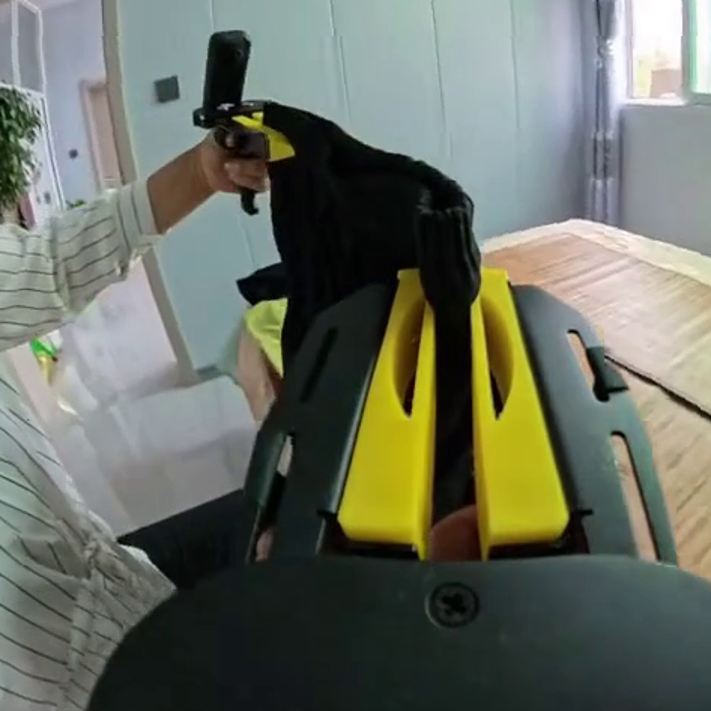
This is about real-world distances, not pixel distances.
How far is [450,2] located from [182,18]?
55.22 inches

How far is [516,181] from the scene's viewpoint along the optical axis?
2.374m

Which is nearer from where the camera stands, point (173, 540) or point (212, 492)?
point (173, 540)

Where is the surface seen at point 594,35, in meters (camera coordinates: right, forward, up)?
(1.452, 1.875, 2.073)

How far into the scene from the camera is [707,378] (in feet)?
2.464

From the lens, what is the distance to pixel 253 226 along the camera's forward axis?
2.061 metres

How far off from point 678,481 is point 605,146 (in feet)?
8.196

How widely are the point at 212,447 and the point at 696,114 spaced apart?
10.162 ft

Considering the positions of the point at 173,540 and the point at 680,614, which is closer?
the point at 680,614

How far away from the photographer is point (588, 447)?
6.6 centimetres

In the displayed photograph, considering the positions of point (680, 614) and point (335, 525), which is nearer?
point (680, 614)

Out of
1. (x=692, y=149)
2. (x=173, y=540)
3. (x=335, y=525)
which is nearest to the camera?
(x=335, y=525)

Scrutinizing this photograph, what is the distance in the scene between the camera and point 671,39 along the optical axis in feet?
5.126

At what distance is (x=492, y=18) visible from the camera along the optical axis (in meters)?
1.811

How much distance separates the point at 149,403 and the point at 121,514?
0.756 m

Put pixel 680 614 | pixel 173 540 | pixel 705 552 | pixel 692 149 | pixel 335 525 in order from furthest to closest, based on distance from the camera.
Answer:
1. pixel 692 149
2. pixel 173 540
3. pixel 705 552
4. pixel 335 525
5. pixel 680 614

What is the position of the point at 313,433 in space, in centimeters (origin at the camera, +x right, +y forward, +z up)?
(-0.8, 8.0, -1.5)

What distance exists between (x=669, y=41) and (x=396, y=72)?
177.7 centimetres

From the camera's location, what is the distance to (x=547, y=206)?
2.528m

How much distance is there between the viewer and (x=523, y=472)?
6.7cm

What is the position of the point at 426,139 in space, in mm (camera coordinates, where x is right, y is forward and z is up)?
(352, 2092, 1191)

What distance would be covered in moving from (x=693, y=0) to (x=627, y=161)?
3.832 ft

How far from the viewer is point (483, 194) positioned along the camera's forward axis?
234.0cm
